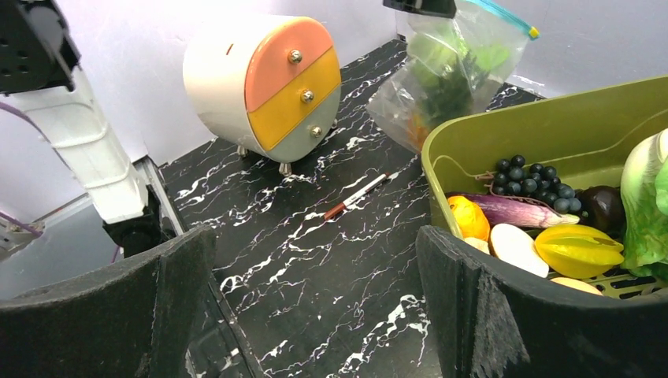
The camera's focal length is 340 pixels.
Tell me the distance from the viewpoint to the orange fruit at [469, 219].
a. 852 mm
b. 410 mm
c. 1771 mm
b.
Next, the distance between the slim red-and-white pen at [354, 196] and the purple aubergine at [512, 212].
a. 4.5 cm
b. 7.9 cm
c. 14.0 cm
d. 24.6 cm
d.
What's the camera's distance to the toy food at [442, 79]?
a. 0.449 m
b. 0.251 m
a.
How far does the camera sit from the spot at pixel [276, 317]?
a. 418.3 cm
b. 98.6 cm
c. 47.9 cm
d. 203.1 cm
c.
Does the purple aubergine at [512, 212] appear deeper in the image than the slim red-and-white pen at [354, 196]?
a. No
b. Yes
a.
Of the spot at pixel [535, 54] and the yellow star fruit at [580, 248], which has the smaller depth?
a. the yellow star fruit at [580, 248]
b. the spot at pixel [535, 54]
a.
